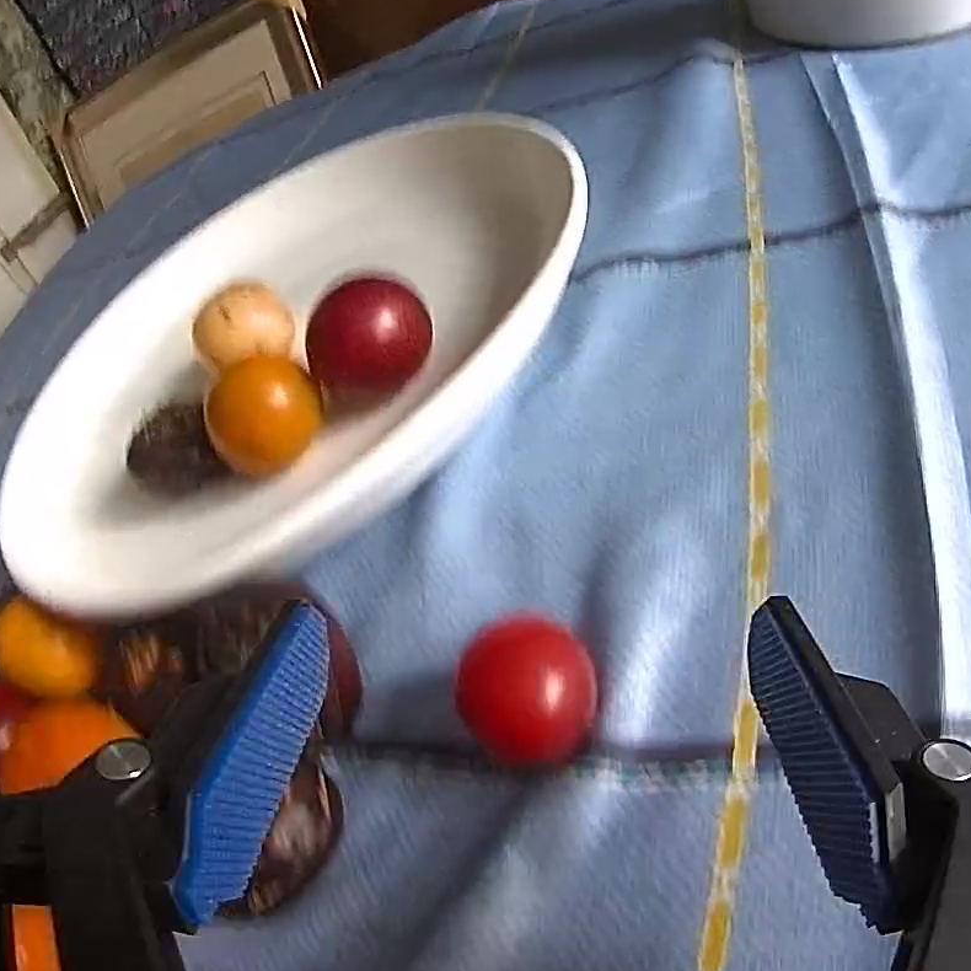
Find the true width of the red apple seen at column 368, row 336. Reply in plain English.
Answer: The red apple seen at column 368, row 336: about 38 millimeters.
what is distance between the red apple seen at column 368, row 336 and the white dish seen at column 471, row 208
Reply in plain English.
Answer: roughly 112 millimeters
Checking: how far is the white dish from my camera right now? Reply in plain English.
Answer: I'd say 304 millimeters.
